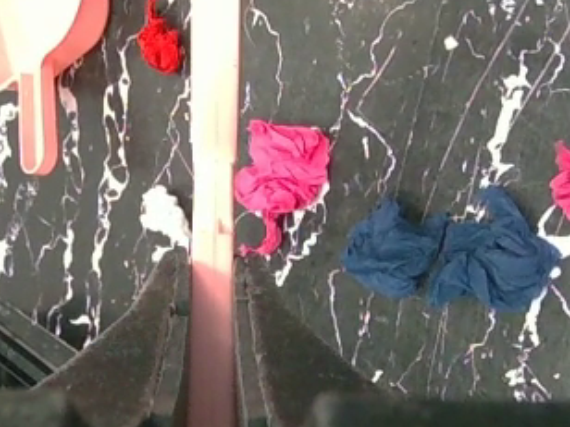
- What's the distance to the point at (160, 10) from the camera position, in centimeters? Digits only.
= 45.0
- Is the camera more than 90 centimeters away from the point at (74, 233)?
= no
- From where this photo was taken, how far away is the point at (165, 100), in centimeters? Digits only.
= 45.1
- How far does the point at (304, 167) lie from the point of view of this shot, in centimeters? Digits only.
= 38.2
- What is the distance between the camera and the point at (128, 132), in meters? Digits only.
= 0.473
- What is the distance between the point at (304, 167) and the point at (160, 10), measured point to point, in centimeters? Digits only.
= 15.3
